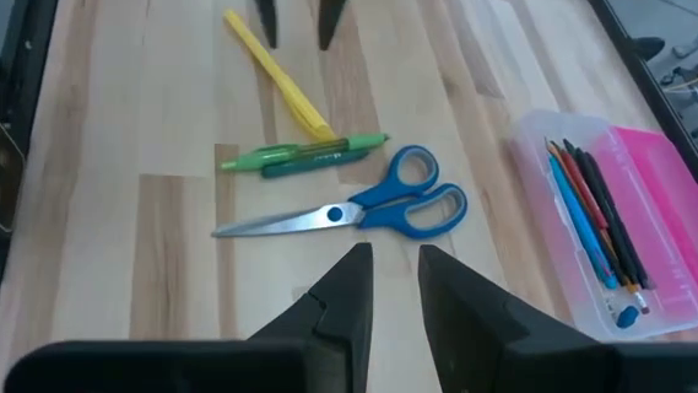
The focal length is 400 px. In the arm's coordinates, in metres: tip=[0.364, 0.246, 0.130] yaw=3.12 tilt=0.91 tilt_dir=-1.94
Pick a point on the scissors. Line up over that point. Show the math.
Scissors: pixel (380, 206)
Going straight down, the gripper lands at: (271, 330)
Gap right in the picture ≈ 0.073 m
Gap up in the picture ≈ 0.094 m
Picture right, in the arm's axes = (cos(yaw), sin(yaw)) = (cos(3.12), sin(3.12)) = (-1.000, 0.022)
Picture up, in the arm's axes = (-sin(yaw), cos(yaw)) = (-0.022, -1.000)
Move = gap right × picture right + gap up × picture up = 0.073 × (-1.000, 0.022) + 0.094 × (-0.022, -1.000) = (-0.075, -0.092) m
Goal = tip + move = (0.364, 0.246) + (-0.075, -0.092) = (0.289, 0.154) m
Distance to move = √((-0.075)² + (-0.092)²) = 0.119 m
Lined up already (within 0.02 m)? 0.119 ≥ 0.02, so no
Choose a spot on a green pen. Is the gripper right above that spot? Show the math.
Green pen: pixel (272, 155)
Going straight down, the gripper lands at: (271, 330)
Gap right in the picture ≈ -0.012 m
Gap up in the picture ≈ 0.114 m
Picture right, in the arm's axes = (cos(yaw), sin(yaw)) = (cos(3.12), sin(3.12)) = (-1.000, 0.022)
Picture up, in the arm's axes = (-sin(yaw), cos(yaw)) = (-0.022, -1.000)
Move = gap right × picture right + gap up × picture up = -0.012 × (-1.000, 0.022) + 0.114 × (-0.022, -1.000) = (0.009, -0.114) m
Goal = tip + move = (0.364, 0.246) + (0.009, -0.114) = (0.373, 0.132) m
Distance to move = √(0.009² + (-0.114)²) = 0.114 m
Lined up (within 0.02 m)? 0.114 ≥ 0.02, so no
